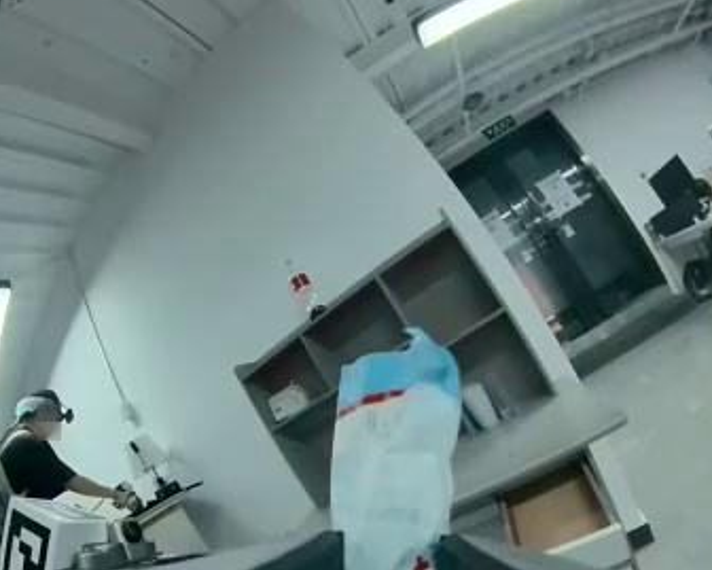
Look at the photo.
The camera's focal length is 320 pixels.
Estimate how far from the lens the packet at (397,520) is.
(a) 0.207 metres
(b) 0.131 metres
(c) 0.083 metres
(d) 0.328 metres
(c)

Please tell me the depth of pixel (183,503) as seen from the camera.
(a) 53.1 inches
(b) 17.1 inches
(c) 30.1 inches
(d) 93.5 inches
(a)

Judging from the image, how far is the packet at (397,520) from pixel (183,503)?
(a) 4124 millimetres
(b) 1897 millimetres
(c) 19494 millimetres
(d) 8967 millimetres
(b)

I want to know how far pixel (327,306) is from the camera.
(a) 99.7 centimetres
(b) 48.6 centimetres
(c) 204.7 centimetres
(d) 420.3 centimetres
(a)

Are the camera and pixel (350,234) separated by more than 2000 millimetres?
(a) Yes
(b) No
(b)

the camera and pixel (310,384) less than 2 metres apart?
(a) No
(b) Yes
(b)

